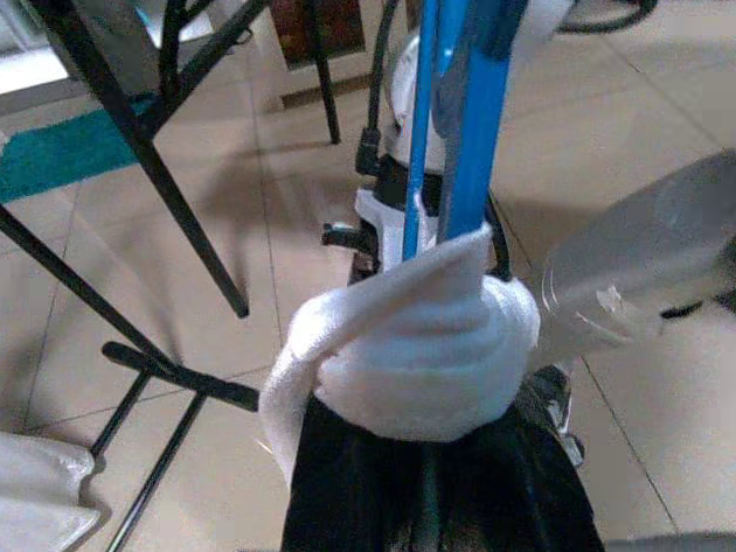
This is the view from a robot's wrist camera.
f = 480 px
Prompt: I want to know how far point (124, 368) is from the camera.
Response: ~995 mm

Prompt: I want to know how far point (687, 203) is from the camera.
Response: ~296 mm

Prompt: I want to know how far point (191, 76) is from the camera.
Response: ~722 mm

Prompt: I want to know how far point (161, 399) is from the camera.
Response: ~934 mm

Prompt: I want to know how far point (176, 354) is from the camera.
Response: ~981 mm

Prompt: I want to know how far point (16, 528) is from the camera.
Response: ~691 mm

